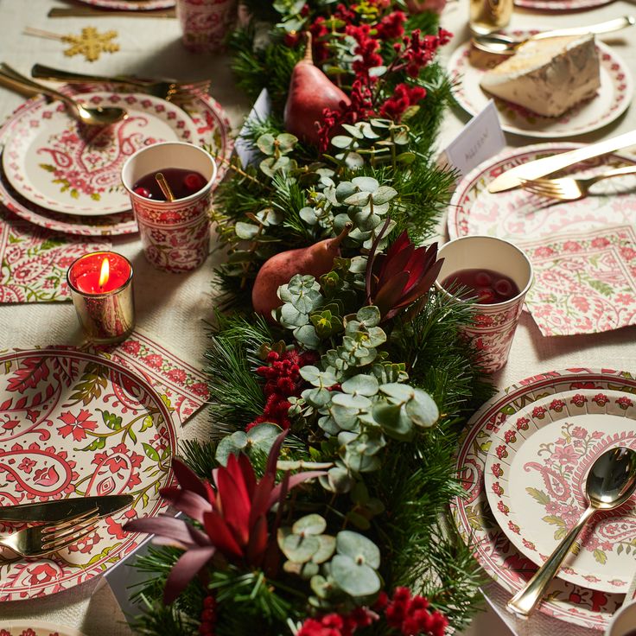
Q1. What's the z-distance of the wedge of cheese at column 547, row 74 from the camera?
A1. That's 1.21 m.

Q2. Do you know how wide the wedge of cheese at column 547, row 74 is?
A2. Roughly 0.08 m.

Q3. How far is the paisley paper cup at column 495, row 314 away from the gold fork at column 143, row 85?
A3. Somewhere around 0.51 m.

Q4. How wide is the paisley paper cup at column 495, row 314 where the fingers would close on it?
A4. About 0.08 m.

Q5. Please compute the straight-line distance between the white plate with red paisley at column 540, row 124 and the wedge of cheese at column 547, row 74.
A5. roughly 0.05 m

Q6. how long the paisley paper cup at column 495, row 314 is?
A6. 0.11 m, roughly.

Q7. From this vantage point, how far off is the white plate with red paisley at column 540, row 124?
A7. The camera is 1.22 m from the white plate with red paisley at column 540, row 124.

